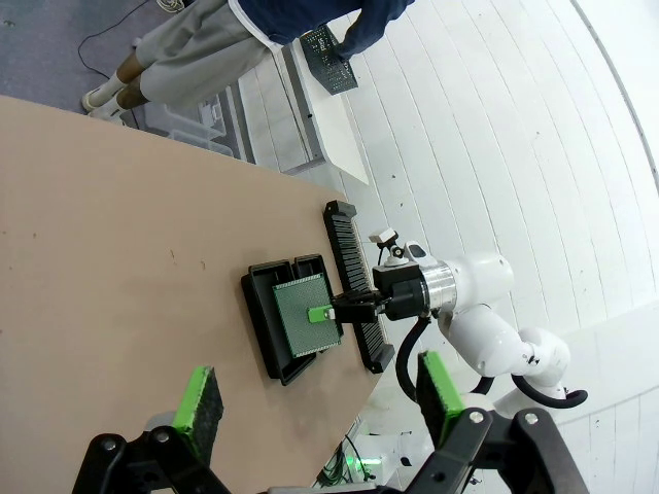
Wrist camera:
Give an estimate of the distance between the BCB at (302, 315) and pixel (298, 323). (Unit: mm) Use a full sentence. A string stretched from the BCB at (302, 315) to pixel (298, 323) would measure 14 mm.
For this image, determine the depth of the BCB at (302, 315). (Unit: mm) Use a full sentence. The BCB at (302, 315) lies at roughly 561 mm from the camera.
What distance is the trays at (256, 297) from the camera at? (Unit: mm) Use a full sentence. The trays at (256, 297) is at a depth of 547 mm.
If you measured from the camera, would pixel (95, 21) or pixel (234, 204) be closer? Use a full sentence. Of pixel (95, 21) and pixel (234, 204), the one in front from the camera's view is pixel (234, 204).
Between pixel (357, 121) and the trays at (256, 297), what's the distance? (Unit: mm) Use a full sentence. Measured in 3D, the distance from pixel (357, 121) to the trays at (256, 297) is 1831 mm.
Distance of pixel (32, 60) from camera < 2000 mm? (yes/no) yes
